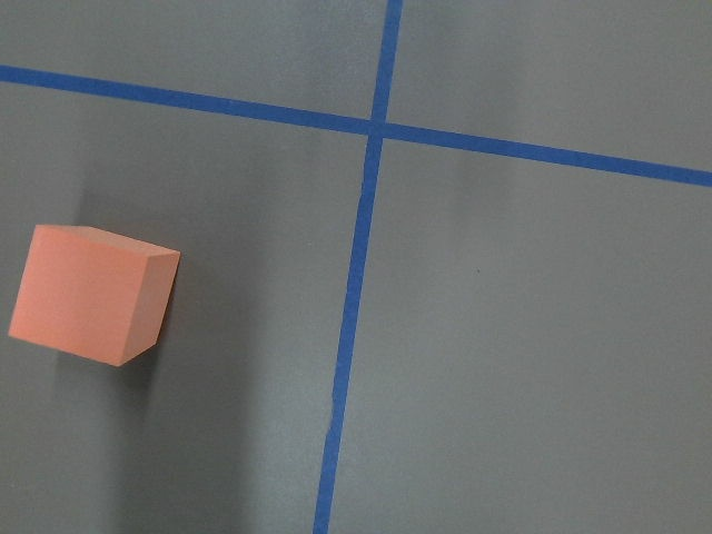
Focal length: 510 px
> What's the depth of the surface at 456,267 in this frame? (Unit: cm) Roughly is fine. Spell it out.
thirty-five centimetres
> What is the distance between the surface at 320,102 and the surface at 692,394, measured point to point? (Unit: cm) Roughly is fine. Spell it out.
thirty-three centimetres
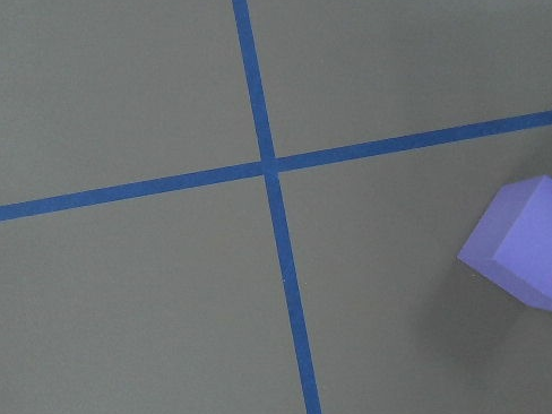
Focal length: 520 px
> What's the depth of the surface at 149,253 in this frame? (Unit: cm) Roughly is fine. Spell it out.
thirty-six centimetres
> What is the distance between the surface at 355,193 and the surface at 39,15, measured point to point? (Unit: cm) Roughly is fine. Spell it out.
twenty-five centimetres
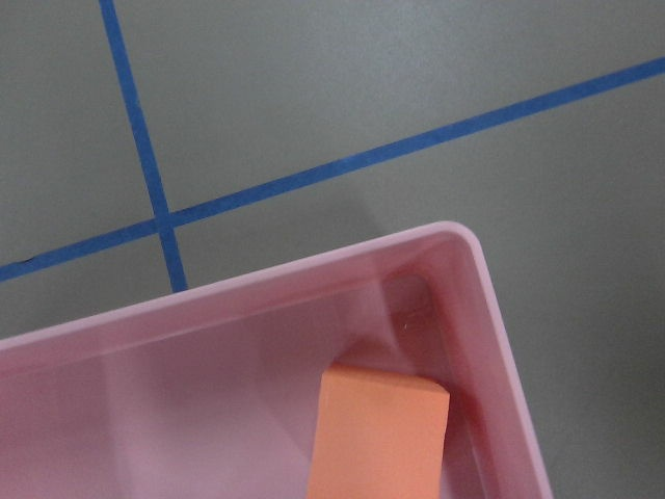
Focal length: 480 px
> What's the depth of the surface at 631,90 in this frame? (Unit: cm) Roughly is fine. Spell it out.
thirty centimetres
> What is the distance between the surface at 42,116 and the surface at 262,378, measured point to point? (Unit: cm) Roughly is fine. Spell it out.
twenty-three centimetres
